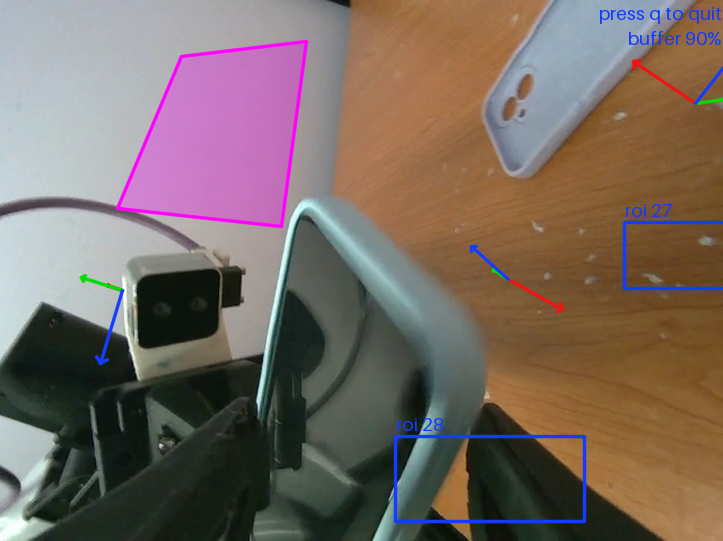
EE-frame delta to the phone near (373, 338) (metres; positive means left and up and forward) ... [-0.001, +0.016, +0.007]
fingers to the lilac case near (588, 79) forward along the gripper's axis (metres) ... 0.189
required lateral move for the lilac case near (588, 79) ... right
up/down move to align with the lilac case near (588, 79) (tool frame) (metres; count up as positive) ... +0.054
